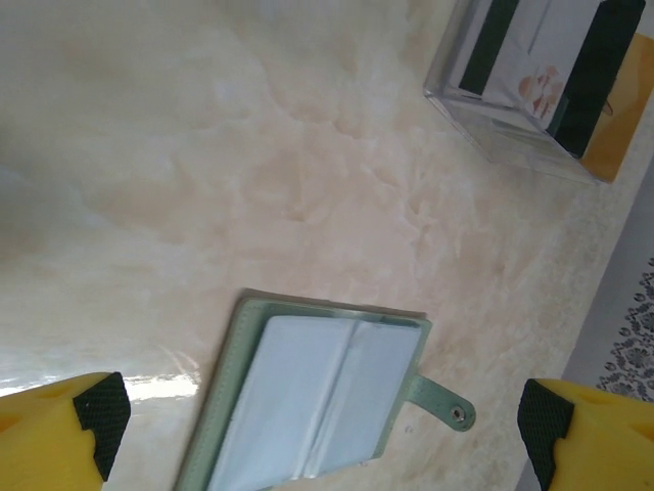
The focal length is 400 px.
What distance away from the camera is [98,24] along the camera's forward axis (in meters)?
0.111

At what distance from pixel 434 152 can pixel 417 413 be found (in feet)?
0.674

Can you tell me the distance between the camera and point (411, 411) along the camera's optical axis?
309 millimetres

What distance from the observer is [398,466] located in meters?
0.323

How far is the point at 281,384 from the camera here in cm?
19.2

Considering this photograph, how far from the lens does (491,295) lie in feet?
1.132

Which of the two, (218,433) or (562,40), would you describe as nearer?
(218,433)

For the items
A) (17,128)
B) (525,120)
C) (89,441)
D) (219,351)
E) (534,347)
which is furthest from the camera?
(534,347)

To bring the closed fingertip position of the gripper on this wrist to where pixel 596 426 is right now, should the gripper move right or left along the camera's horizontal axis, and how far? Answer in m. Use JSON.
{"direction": "right", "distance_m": 0.047}

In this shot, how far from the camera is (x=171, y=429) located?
0.166 metres

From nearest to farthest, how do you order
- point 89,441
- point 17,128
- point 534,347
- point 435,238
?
1. point 89,441
2. point 17,128
3. point 435,238
4. point 534,347

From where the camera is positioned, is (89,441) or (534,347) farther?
(534,347)

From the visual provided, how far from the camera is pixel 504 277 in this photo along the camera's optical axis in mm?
353

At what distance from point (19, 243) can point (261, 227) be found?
0.269ft

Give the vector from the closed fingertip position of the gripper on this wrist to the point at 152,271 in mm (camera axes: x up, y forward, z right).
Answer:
(26, 48, -60)

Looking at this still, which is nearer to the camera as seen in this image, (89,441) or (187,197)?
(89,441)

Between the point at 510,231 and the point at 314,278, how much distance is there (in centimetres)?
21.3

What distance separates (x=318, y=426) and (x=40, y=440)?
17.5 centimetres

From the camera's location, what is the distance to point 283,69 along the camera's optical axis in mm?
153

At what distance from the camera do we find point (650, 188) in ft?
2.101

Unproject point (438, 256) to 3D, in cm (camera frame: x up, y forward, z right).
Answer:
(-0.5, 26.8, 7.9)

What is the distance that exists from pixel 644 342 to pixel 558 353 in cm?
16.7

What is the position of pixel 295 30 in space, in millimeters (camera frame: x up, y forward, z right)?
(83, 151, -9)

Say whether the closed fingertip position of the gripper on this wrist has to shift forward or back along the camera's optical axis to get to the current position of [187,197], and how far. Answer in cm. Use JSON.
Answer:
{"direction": "forward", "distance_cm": 4.9}

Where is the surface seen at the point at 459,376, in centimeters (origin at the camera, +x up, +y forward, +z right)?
(-11.2, 35.2, 12.2)

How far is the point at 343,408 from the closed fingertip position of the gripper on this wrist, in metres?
0.151
